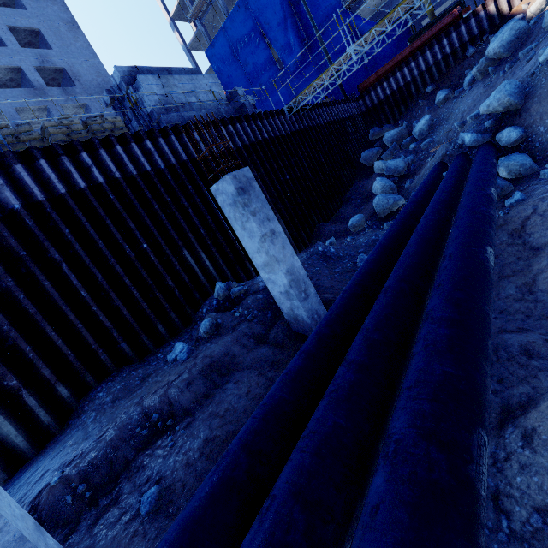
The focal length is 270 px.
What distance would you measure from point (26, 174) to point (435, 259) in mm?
9147

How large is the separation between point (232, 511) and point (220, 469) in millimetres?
367

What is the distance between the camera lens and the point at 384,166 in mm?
15938

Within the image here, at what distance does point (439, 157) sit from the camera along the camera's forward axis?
482 inches

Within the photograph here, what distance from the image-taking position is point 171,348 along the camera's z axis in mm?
7227

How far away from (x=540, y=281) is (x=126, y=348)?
9.59m

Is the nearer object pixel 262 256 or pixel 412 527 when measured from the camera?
pixel 412 527

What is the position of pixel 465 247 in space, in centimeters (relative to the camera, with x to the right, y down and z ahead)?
(291, -41, 417)

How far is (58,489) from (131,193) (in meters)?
6.93

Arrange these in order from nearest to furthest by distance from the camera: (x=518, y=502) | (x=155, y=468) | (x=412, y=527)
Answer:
(x=412, y=527) < (x=518, y=502) < (x=155, y=468)

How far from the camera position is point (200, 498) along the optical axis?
250 centimetres

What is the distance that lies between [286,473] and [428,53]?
25.2 meters

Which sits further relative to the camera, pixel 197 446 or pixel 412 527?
pixel 197 446

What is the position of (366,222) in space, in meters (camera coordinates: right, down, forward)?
(4.39, -2.45, 12.96)

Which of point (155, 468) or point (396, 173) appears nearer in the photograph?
point (155, 468)

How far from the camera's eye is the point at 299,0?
85.1 ft

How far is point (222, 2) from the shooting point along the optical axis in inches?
1243

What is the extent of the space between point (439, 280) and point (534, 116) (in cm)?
1058

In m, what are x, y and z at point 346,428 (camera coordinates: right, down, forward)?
(0.65, 1.39, 2.46)

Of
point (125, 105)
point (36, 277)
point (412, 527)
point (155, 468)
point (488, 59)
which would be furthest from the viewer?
point (488, 59)

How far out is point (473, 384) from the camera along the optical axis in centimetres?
232

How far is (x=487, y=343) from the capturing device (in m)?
2.76

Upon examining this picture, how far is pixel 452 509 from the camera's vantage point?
64.6 inches
